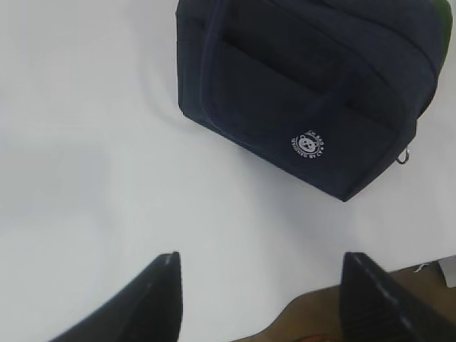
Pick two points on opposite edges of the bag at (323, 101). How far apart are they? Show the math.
True span ≈ 26.3 cm
Endpoints: (178, 101), (431, 101)
Span in pixels = 431 - 178 = 253 px
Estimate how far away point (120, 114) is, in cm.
45.7
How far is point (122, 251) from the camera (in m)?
0.399
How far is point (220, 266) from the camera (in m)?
0.398
